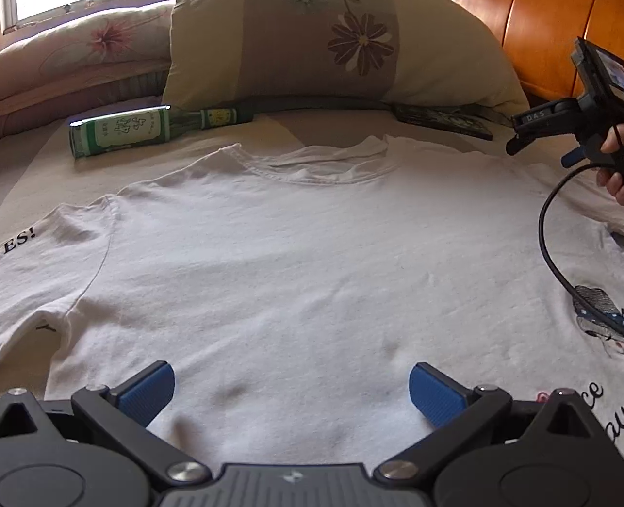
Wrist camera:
Between the spot at pixel [452, 322] and the folded quilt located at [53, 64], the lens is nearest to the spot at pixel [452, 322].
The spot at pixel [279, 116] is at a depth of 488 mm.
From the viewpoint of this photo, the spot at pixel [208, 193] is 302 mm away.
